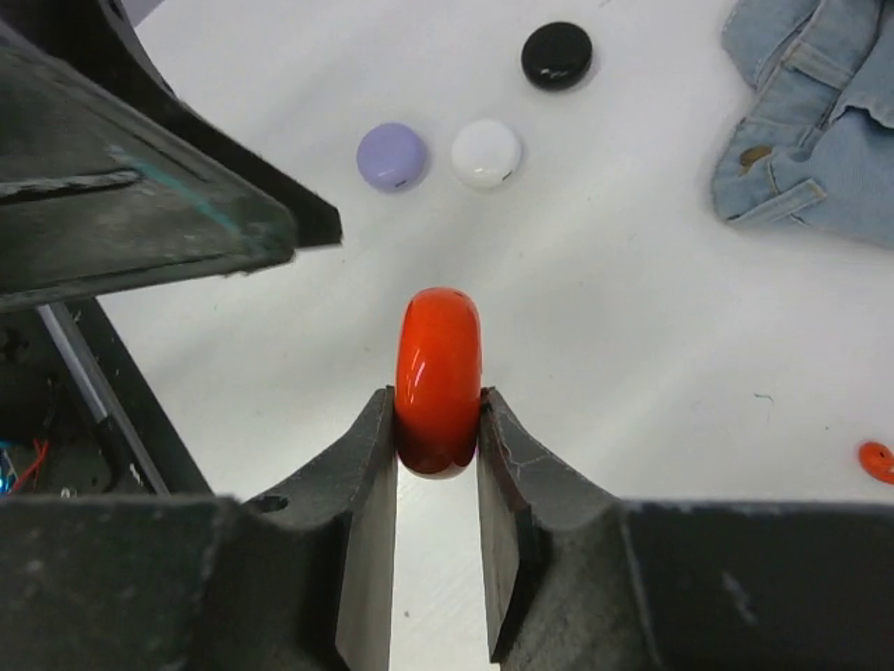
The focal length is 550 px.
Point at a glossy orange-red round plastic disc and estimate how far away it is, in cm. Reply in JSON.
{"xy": [439, 352], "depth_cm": 12.2}
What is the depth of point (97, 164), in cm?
11.1
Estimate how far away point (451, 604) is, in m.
0.322
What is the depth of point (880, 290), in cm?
30.5
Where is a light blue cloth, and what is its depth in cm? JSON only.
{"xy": [808, 160], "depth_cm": 27.6}
